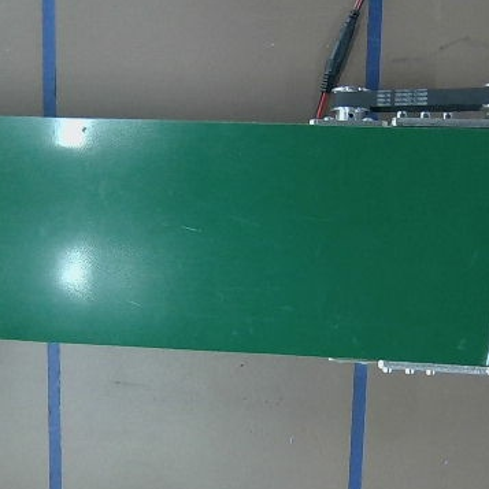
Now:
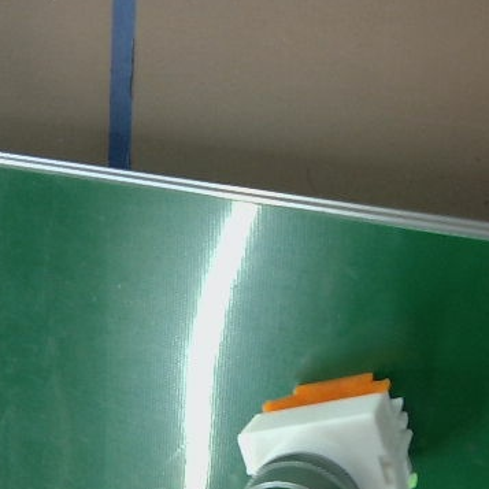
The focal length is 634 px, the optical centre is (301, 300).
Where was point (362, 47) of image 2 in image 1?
[174, 64]
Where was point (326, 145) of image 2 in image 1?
[162, 113]
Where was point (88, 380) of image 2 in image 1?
[53, 221]
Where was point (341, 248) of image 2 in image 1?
[169, 136]
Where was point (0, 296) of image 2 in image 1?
[2, 185]
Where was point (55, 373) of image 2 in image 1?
[34, 221]
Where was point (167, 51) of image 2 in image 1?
[74, 73]
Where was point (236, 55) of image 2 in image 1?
[111, 72]
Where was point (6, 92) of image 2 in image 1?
out of view
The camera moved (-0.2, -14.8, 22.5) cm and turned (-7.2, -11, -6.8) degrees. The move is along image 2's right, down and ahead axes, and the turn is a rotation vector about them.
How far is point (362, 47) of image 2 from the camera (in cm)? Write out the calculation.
In image 1: (174, 64)
Lens distortion: small
With the camera's turn undone = (174, 64) rotated by (7.2, 11, 6.8) degrees = (328, -34)
Disparity in y = -34 - 47 = -81 px
Pixels from centre = -34 - 300 = -334 px
Depth = (focal length * move down - pixels from centre * move ahead) / disparity = (634 * (-14.8) - (-334) * 22.5) / (-81) = (-9383.2 - (-7515)) / (-81) = -1868.2 / (-81) = 23.1 cm
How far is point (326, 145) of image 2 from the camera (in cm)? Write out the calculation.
In image 1: (162, 113)
Lens distortion: small
With the camera's turn undone = (162, 113) rotated by (7.2, 11, 6.8) degrees = (311, 19)
Disparity in y = 19 - 145 = -126 px
Pixels from centre = 19 - 300 = -281 px
Depth = (focal length * move down - pixels from centre * move ahead) / disparity = (634 * (-14.8) - (-281) * 22.5) / (-126) = (-9383.2 - (-6322.5)) / (-126) = -3060.7 / (-126) = 24.3 cm
